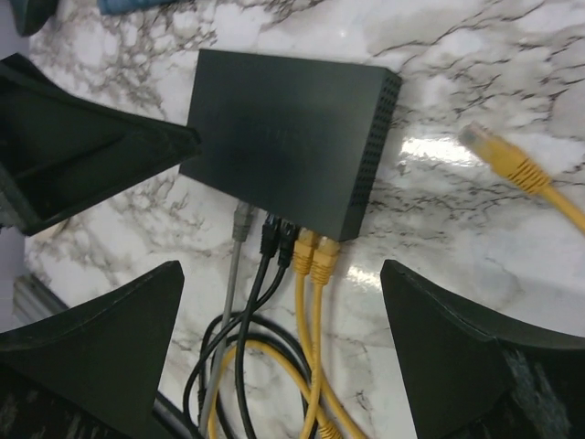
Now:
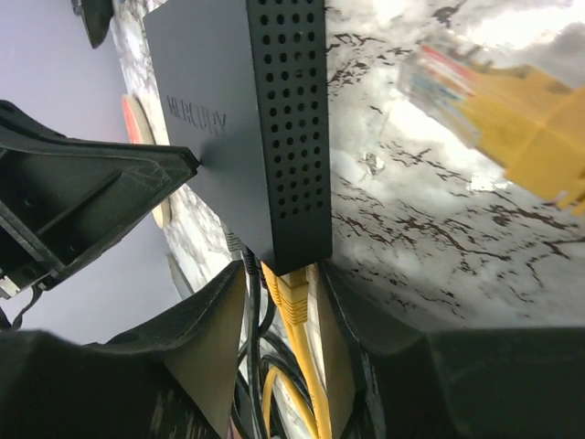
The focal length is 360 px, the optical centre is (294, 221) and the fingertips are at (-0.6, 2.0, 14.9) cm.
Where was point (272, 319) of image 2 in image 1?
[271, 295]
